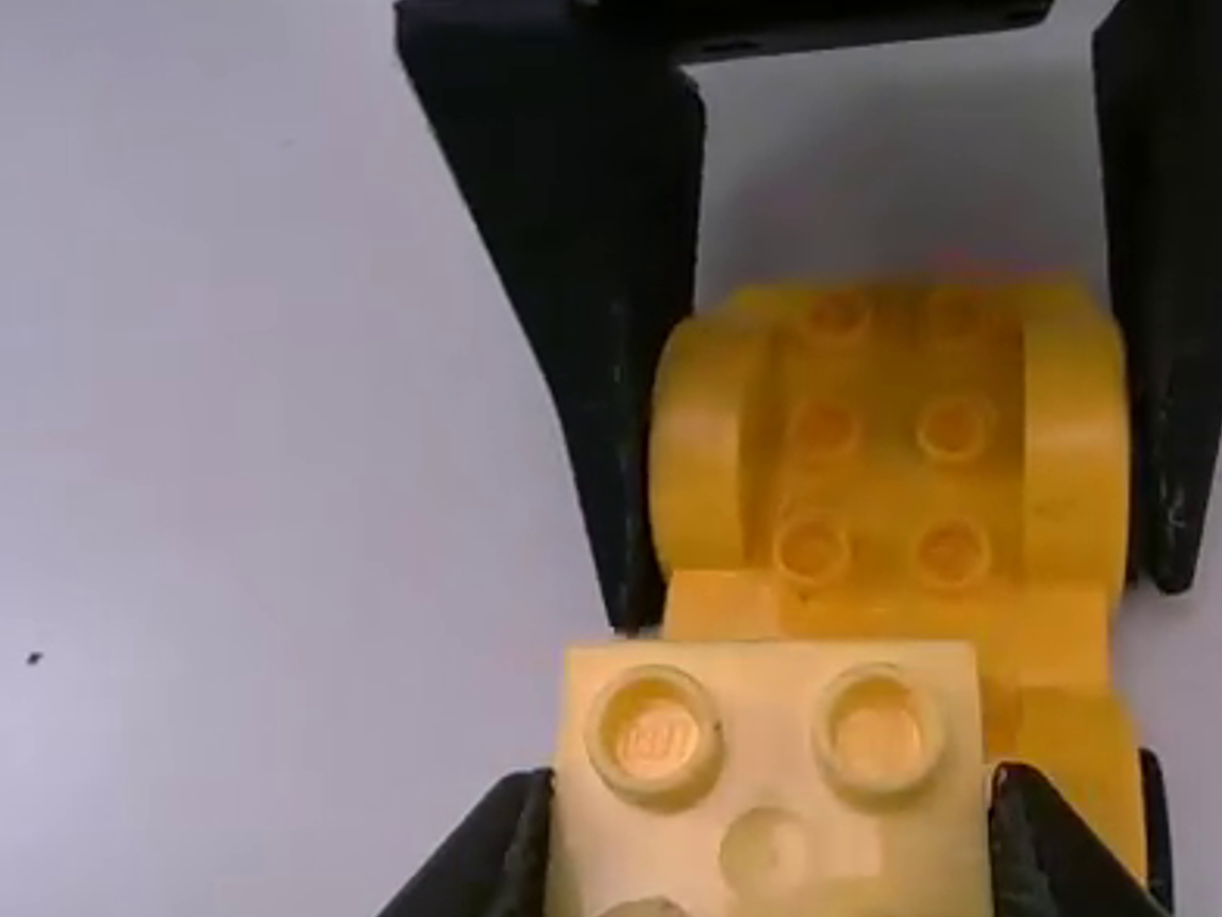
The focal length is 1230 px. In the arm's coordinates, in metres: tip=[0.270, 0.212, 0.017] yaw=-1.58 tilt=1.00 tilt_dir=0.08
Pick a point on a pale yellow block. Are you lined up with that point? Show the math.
Pale yellow block: pixel (771, 853)
Going straight down, the gripper lands at: (776, 840)
Offset right in the picture ≈ 0.001 m
Offset up in the picture ≈ -0.003 m
Picture right, in the arm's axes = (cos(yaw), sin(yaw)) = (cos(-1.58), sin(-1.58)) = (-0.009, -1.000)
Picture up, in the arm's axes = (-sin(yaw), cos(yaw)) = (1.000, -0.009)
Move = offset right × picture right + offset up × picture up = 0.001 × (-0.009, -1.000) + (-0.003) × (1.000, -0.009) = (-0.003, -0.001) m
Goal = tip + move = (0.270, 0.212) + (-0.003, -0.001) = (0.267, 0.211) m
Length of the move = √((-0.003)² + (-0.001)²) = 0.003 m
Lined up (within 0.02 m)? 0.003 < 0.02, so yes
